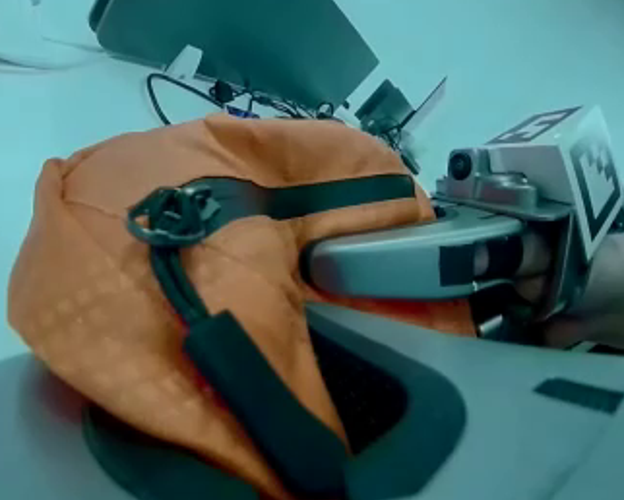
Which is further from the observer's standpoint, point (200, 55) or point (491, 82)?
point (491, 82)

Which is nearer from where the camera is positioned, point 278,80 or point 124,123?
point 124,123

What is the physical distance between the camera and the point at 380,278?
0.377 ft

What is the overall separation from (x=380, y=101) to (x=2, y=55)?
4.326 feet

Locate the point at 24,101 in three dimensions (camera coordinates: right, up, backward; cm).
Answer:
(-23.9, 10.6, -15.1)

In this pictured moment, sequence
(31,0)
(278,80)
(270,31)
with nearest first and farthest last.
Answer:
(31,0)
(270,31)
(278,80)

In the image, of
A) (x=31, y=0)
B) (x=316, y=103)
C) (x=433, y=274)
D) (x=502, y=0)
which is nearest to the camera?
(x=433, y=274)

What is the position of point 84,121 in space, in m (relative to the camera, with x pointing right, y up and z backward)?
(-0.204, 0.104, -0.195)

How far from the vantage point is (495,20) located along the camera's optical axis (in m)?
1.567

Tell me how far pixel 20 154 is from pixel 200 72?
1.083 ft

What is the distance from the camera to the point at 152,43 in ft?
0.907

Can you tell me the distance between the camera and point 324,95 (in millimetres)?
731

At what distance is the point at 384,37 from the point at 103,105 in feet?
7.665

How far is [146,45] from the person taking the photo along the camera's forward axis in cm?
27.3

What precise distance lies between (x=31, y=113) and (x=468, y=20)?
255.7 cm

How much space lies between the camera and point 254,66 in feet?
1.481

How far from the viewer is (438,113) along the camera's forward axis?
76.23 inches

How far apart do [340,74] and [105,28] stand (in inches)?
23.87

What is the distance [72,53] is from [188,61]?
167mm

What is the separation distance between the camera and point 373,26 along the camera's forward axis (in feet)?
6.044

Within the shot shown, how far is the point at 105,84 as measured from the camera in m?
0.237

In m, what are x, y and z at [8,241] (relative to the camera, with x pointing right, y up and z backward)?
(-0.170, -0.009, -0.119)

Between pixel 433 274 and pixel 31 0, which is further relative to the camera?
pixel 31 0
